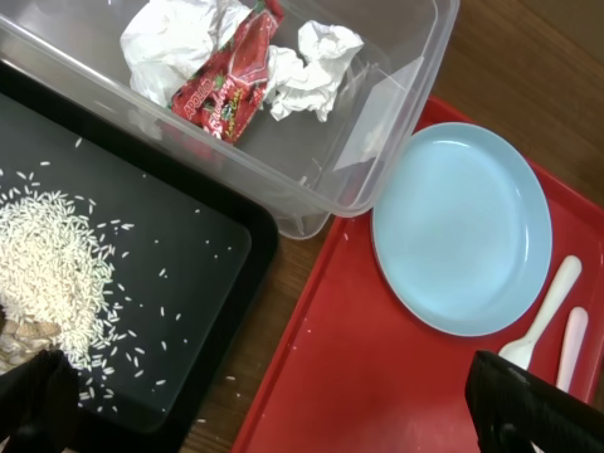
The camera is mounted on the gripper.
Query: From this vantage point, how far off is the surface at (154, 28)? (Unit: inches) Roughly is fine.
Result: 11
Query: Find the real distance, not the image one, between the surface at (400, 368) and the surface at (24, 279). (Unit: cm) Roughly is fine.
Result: 29
